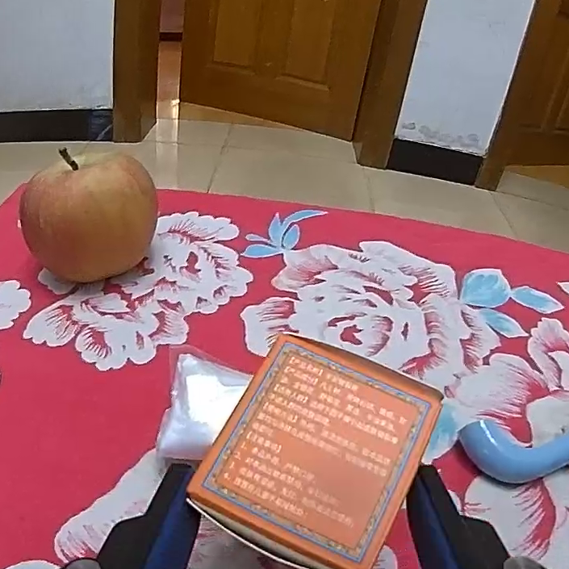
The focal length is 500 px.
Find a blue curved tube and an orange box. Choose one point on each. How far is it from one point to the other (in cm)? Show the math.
Blue curved tube: pixel (500, 457), depth: about 18.1 cm
Orange box: pixel (307, 471), depth: about 10.6 cm
Offset in the image plane: about 7.7 cm
Depth offset = 18.1 - 10.6 = 7.5 cm
Total distance = sqrt(offset in the image plane^2 + depth offset^2) = sqrt(7.7^2 + 7.5^2) = 10.7 cm
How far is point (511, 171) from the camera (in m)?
1.94
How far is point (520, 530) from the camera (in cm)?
17.3
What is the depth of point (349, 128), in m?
1.77
